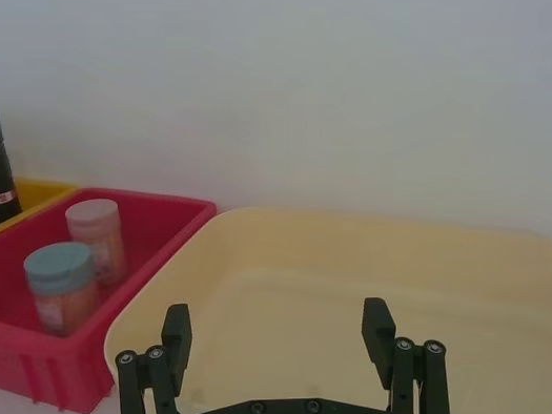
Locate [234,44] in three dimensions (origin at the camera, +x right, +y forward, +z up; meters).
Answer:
(-0.039, 0.394, 0.153)

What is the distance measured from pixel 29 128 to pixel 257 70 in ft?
0.959

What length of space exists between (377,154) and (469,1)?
0.141m

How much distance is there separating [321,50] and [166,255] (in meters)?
0.227

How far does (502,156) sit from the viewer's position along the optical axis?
1.208 ft

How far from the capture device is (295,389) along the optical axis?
0.303 meters

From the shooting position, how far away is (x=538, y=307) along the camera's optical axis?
37.0 cm

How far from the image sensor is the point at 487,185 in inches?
15.00

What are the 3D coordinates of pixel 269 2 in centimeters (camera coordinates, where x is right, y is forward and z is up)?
(-0.6, 37.2, 18.2)

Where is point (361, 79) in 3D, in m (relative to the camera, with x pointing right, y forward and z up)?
(0.076, 0.377, 0.114)

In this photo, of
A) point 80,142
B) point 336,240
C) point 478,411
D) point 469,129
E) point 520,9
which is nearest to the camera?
point 478,411

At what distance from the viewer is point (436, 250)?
39.3cm

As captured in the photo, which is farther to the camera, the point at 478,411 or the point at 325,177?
the point at 325,177

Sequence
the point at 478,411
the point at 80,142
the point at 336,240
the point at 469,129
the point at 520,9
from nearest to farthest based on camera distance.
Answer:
the point at 478,411 < the point at 520,9 < the point at 469,129 < the point at 336,240 < the point at 80,142

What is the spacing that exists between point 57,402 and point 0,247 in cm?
17.6

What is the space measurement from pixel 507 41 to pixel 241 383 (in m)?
0.336

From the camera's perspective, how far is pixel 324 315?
0.374 m

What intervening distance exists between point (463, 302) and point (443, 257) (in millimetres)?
44

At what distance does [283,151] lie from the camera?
424 mm

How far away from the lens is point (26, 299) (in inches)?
15.22

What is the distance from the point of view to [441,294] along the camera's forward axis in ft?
1.281

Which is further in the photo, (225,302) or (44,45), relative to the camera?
(44,45)

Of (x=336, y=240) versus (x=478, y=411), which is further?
(x=336, y=240)
